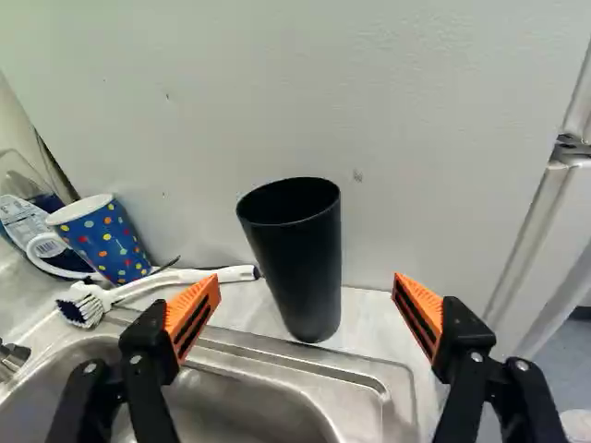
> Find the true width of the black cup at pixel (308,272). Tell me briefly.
7.4 centimetres wide.
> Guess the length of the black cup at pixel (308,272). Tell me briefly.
close to 16.8 centimetres
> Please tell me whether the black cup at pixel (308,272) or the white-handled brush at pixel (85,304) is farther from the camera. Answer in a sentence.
The white-handled brush is further.
